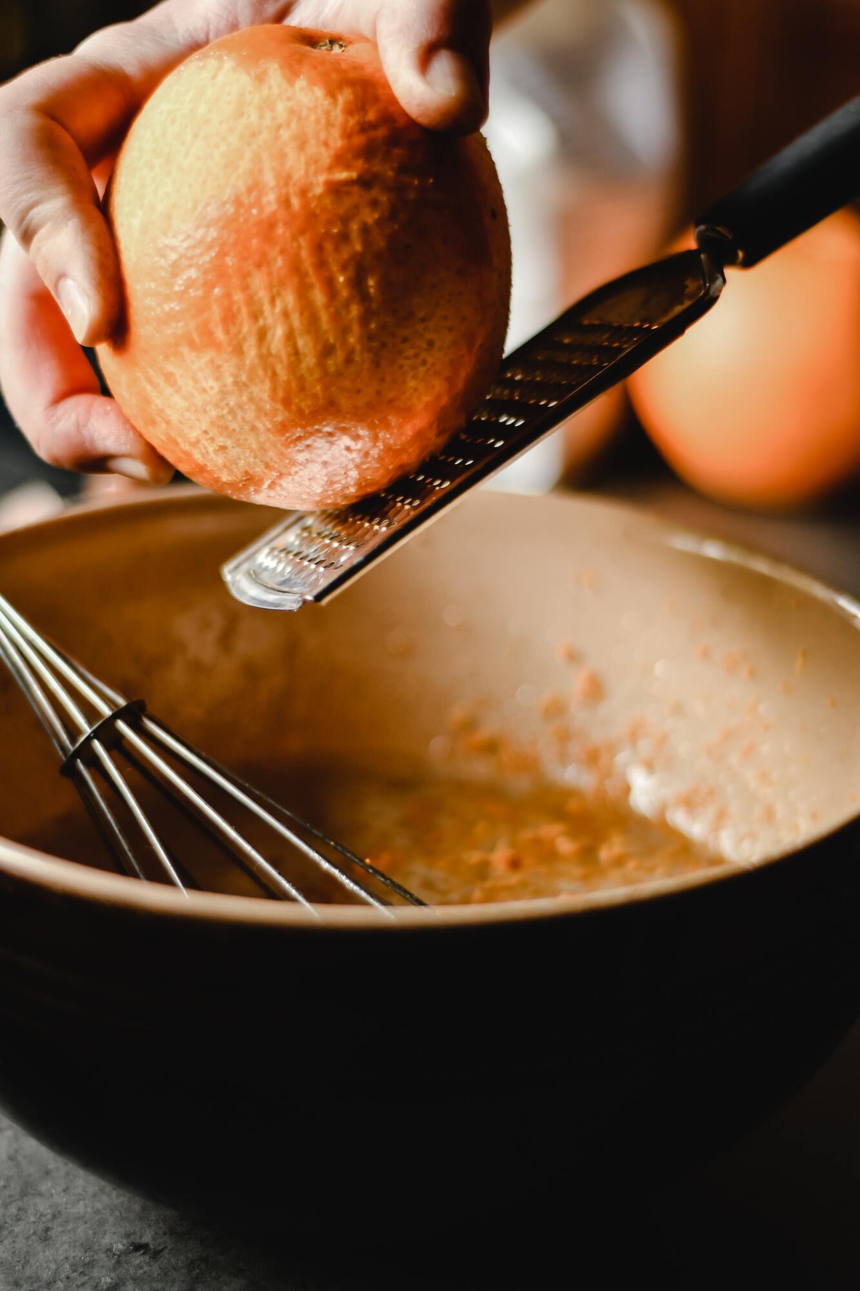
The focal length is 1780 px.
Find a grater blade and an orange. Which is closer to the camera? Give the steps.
Grater blade: pixel (488, 432), depth ≈ 37.5 cm
Orange: pixel (301, 270), depth ≈ 32.7 cm
Compare the depths: 32.7 < 37.5
Answer: orange
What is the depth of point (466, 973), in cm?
29.0
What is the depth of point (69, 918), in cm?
29.5
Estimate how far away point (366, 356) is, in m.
0.333
